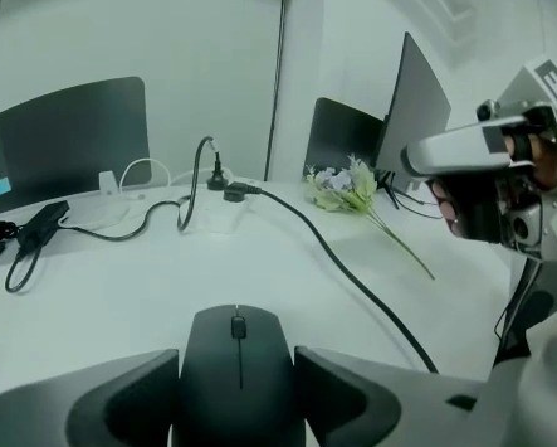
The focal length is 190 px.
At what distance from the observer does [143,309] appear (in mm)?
129

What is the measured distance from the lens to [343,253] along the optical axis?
0.281 metres

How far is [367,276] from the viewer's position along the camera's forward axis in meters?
0.245

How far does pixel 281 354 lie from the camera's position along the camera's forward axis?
102mm

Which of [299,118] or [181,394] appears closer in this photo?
[181,394]

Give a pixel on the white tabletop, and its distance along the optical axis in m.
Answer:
[142, 277], 0.160 m

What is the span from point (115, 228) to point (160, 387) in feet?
0.878

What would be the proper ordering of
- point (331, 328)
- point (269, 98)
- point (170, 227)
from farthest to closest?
point (269, 98), point (170, 227), point (331, 328)

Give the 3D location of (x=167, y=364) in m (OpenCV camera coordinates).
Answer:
(-0.056, 0.074, 0.071)

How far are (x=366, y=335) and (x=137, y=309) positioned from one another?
217 mm

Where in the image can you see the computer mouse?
(239,423)

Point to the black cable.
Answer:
(360,285)

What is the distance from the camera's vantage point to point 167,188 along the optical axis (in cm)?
40.5

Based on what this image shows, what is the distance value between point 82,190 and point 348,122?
0.732 meters

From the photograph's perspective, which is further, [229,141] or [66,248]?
[229,141]

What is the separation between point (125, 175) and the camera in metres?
0.337

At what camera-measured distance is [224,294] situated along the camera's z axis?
169mm

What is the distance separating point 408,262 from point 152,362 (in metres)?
0.372

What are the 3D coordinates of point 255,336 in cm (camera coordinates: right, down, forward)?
(-1.2, 7.0, 10.5)

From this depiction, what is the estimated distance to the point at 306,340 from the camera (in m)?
0.144
